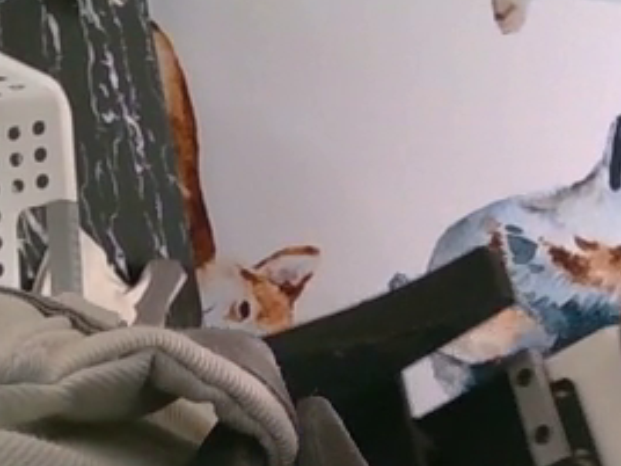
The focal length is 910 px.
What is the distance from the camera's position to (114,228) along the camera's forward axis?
2.222 feet

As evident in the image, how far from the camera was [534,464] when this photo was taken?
0.898ft

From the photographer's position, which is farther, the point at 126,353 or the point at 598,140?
the point at 598,140

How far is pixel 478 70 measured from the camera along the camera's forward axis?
0.770m

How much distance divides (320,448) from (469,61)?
69.2 cm

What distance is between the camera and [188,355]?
0.125m

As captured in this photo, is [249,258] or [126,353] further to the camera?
[249,258]

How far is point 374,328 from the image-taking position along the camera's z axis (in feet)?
0.928

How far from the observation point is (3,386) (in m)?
0.134

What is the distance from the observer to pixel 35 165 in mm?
490

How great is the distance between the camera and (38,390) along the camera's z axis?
13.2 centimetres

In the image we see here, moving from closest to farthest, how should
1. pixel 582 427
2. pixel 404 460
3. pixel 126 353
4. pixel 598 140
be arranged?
pixel 126 353 < pixel 582 427 < pixel 404 460 < pixel 598 140

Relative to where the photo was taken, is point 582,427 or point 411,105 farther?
point 411,105

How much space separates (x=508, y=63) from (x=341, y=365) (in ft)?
1.749

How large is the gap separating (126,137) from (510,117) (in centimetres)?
31.3

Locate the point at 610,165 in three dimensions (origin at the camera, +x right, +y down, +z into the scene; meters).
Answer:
(0.240, -0.053, 0.738)

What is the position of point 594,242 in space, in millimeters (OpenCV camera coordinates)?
(230, 8, 745)

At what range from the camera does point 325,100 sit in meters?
0.817

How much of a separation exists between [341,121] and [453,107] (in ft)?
0.324

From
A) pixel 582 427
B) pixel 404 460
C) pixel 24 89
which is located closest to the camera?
pixel 582 427

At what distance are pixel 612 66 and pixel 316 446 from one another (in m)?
0.682

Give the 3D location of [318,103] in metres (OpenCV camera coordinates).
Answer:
(0.007, -0.114, 0.820)

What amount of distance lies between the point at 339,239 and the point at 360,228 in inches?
0.88
